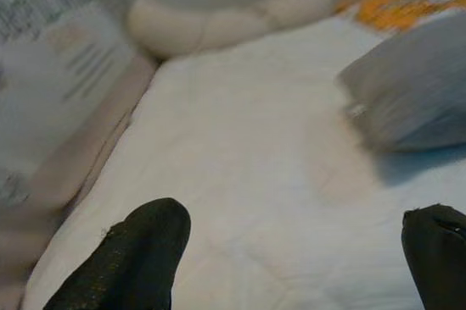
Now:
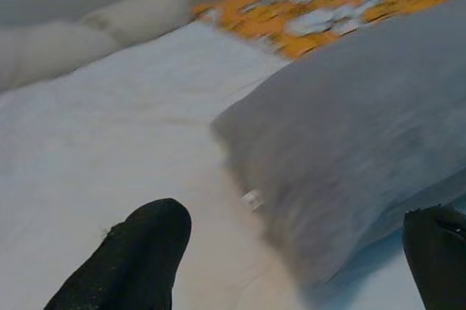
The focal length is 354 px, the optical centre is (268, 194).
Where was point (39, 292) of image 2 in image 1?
[213, 158]
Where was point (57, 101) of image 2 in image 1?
[224, 63]
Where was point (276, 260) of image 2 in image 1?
[364, 158]
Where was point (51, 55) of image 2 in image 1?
[224, 32]
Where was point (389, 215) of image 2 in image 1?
[441, 116]
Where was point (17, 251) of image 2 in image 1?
[200, 138]
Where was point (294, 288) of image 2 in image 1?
[373, 171]
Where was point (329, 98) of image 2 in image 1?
[420, 47]
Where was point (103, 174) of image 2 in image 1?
[254, 106]
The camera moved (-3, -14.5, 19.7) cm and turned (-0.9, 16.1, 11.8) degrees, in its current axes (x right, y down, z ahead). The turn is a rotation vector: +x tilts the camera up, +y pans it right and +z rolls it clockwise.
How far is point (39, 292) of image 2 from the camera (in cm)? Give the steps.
Match in image 1: (213, 158)
Lens distortion: small
Without the rotation = (213, 158) rotated by (0.9, -16.1, -11.8) degrees = (96, 173)
Shift in y = 173 - 292 = -119 px
Pixels from centre = 173 - 194 = -21 px
Depth = (focal length * move down - pixels from centre * move ahead) / shift = (354 * (-14.5) - (-21) * 19.7) / (-119) = (-5133 - (-413.7)) / (-119) = -4719.3 / (-119) = 39.7 cm
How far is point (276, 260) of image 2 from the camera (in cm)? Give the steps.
Match in image 1: (364, 158)
Lens distortion: small
Without the rotation = (364, 158) rotated by (0.9, -16.1, -11.8) degrees = (253, 145)
Shift in y = 145 - 260 = -115 px
Pixels from centre = 145 - 194 = -49 px
Depth = (focal length * move down - pixels from centre * move ahead) / shift = (354 * (-14.5) - (-49) * 19.7) / (-115) = (-5133 - (-965.3)) / (-115) = -4167.7 / (-115) = 36.2 cm
